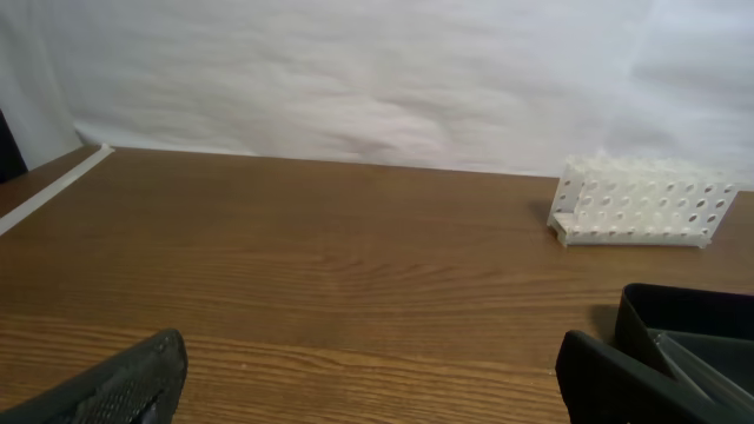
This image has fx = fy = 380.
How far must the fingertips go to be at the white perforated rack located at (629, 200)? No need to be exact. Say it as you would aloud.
forty-four centimetres
